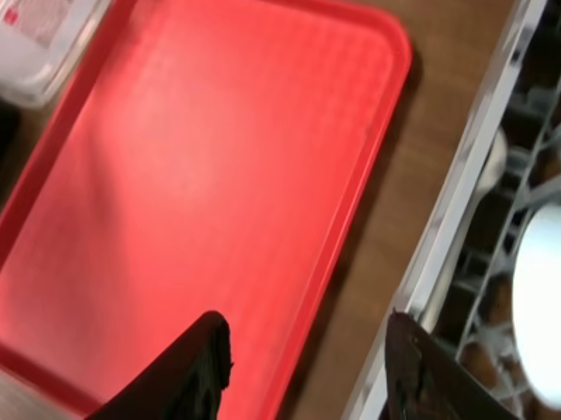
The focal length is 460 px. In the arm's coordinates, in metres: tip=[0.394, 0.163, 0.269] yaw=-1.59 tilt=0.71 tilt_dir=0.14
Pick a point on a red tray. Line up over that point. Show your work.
Red tray: at (176, 217)
Going straight down, the gripper lands at: (351, 304)
Offset right in the picture ≈ -0.152 m
Offset up in the picture ≈ 0.071 m
Picture right, in the arm's axes = (cos(yaw), sin(yaw)) = (cos(-1.59), sin(-1.59)) = (-0.019, -1.000)
Picture up, in the arm's axes = (-sin(yaw), cos(yaw)) = (1.000, -0.019)
Move = offset right × picture right + offset up × picture up = -0.152 × (-0.019, -1.000) + 0.071 × (1.000, -0.019) = (0.074, 0.151) m
New position = tip + move = (0.394, 0.163) + (0.074, 0.151) = (0.468, 0.314) m
Length of the move = √(0.074² + 0.151²) = 0.168 m
Lined up to begin with (within 0.02 m)? 0.168 ≥ 0.02, so no
